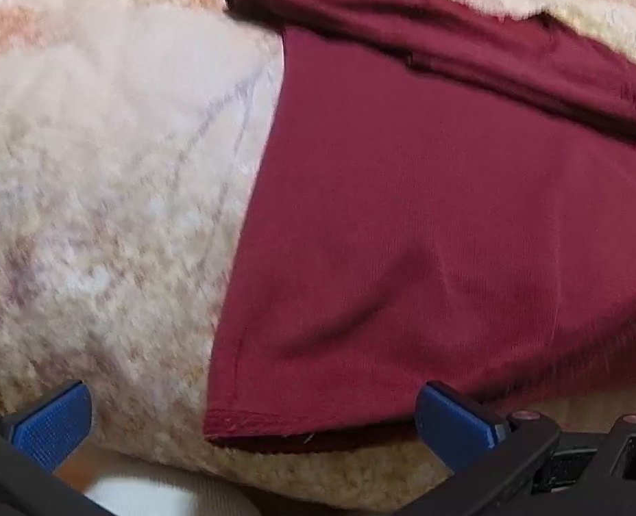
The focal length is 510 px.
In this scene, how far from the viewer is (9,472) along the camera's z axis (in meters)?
0.066

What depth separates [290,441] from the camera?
209 millimetres

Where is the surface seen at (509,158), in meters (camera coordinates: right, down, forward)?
(0.116, -0.059, 0.286)

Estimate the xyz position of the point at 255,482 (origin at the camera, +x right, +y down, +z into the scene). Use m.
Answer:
(-0.028, 0.107, 0.226)

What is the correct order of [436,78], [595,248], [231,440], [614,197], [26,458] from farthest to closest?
1. [436,78]
2. [614,197]
3. [595,248]
4. [231,440]
5. [26,458]

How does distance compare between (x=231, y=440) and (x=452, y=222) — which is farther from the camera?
(x=452, y=222)

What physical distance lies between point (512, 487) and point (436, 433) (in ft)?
0.177

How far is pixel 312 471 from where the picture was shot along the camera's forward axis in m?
0.220

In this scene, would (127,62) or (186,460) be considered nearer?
(186,460)

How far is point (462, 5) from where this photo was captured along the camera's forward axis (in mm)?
519

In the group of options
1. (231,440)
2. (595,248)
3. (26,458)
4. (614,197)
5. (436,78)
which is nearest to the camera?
(26,458)

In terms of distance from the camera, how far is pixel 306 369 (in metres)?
0.210

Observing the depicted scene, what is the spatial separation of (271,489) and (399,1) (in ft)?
1.269

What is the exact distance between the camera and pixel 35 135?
0.240m

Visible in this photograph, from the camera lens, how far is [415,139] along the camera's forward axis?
11.22 inches

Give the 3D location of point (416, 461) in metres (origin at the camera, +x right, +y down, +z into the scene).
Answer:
(0.047, 0.092, 0.217)

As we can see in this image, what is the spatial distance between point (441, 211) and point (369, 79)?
5.02 inches

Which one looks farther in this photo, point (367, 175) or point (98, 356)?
point (367, 175)

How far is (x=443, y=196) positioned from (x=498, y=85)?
0.160 meters

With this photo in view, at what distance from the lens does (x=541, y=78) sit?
0.377 meters

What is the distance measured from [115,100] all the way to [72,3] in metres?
0.191

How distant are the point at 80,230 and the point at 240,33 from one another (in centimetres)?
20.9

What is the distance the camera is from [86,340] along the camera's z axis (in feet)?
0.687
